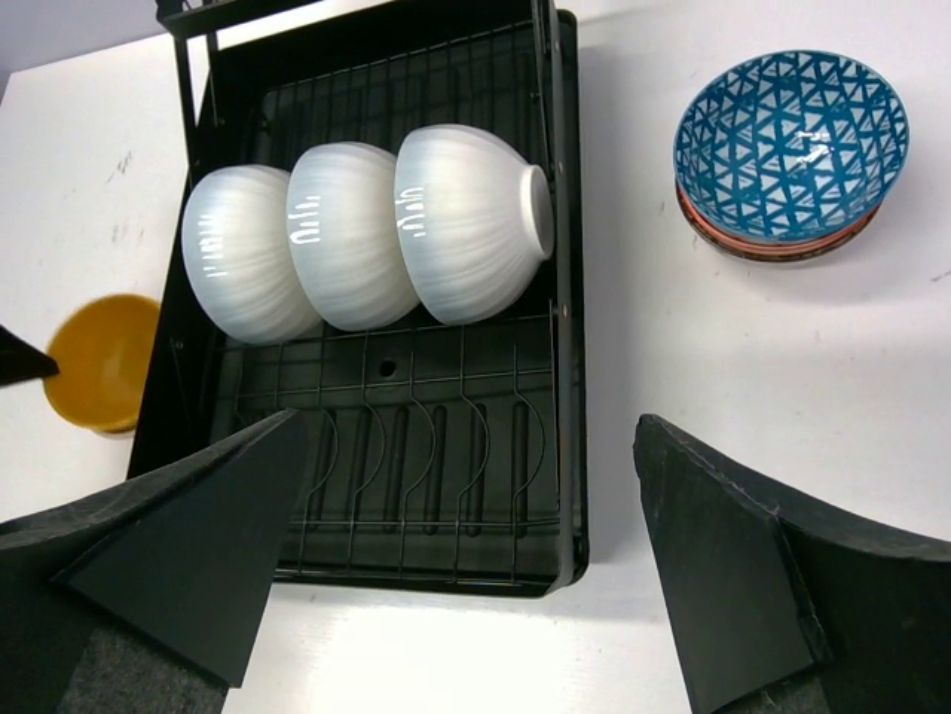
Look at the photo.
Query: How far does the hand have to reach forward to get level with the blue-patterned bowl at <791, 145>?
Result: 25.5 centimeters
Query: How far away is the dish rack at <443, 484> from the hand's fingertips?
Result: 25.6 centimeters
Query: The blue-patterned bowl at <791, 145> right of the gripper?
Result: Yes
